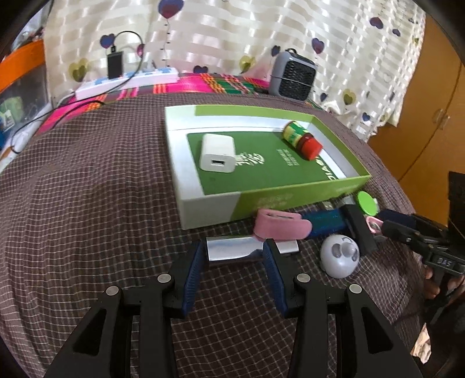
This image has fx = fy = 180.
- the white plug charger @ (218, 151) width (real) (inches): 1.3
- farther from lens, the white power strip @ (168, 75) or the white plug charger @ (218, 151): white power strip
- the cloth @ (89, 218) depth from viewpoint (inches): 4.5
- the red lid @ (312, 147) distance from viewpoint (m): 0.208
